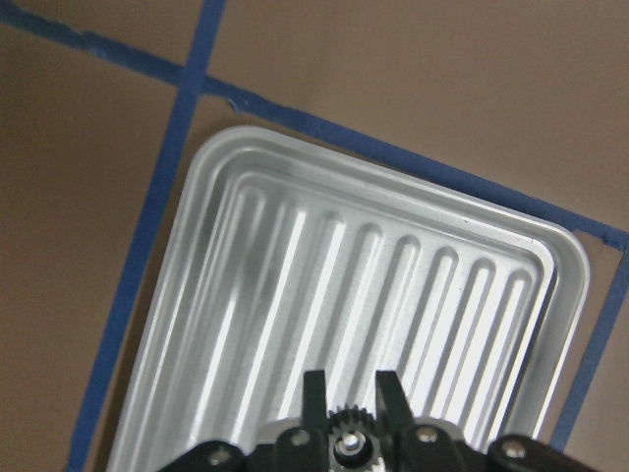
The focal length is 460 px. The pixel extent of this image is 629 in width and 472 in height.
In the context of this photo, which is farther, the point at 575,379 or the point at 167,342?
the point at 575,379

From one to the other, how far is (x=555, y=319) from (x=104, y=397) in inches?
9.08

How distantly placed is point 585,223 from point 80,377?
26.5 cm

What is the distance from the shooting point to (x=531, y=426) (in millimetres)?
238

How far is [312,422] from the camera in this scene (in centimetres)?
12.4

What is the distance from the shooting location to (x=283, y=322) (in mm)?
226

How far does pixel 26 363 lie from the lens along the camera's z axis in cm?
22.0

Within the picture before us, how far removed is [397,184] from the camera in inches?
8.64

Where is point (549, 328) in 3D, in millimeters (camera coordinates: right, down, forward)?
(121, 48, 236)

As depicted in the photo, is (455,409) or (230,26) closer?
(230,26)

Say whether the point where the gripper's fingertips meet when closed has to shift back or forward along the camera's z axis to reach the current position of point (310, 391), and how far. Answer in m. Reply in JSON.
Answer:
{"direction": "back", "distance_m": 0.018}

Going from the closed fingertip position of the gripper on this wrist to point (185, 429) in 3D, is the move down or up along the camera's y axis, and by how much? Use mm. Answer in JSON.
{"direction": "down", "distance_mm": 39}

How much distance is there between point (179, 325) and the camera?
0.727ft

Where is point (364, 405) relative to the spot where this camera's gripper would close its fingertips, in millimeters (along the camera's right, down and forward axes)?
(13, 29, 73)

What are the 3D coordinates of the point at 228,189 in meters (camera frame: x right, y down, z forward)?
(-0.042, -0.022, 0.216)

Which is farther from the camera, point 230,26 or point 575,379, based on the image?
point 575,379

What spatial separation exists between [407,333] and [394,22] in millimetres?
152

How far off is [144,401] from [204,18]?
18.5 cm

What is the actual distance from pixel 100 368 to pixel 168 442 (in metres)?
0.050

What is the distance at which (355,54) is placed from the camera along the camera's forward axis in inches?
8.56

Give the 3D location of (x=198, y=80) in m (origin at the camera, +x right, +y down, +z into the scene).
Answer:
(-0.055, -0.073, 0.213)

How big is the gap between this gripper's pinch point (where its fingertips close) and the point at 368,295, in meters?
0.075

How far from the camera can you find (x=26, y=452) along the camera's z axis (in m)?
0.225

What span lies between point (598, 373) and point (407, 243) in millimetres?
127

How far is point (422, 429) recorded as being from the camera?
4.53 inches
